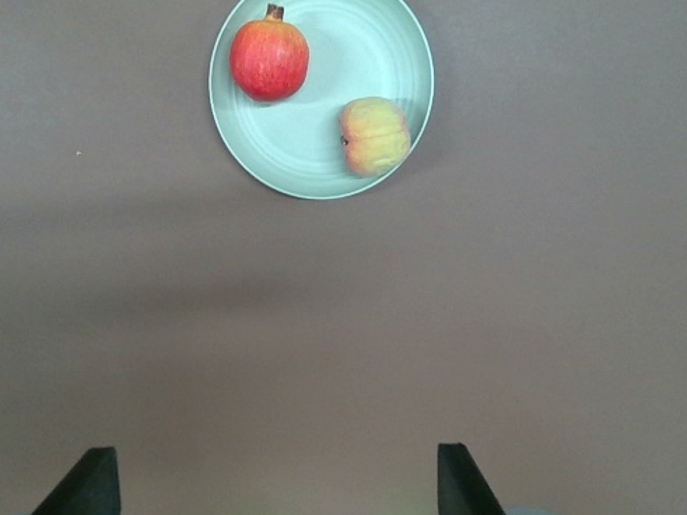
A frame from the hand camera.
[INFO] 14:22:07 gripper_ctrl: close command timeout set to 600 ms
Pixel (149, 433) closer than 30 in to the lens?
yes
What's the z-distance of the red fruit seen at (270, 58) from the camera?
18.2 in
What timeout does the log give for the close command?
The close command timeout is set to 600 ms.
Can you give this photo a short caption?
Two fruits on a pale green plate
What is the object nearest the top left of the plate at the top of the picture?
It's a red pomegranate, or something that looks very like one.
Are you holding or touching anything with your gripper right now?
Nothing, the jaws are empty
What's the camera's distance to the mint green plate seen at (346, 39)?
21.3 in
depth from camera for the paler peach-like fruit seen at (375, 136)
20.1 in
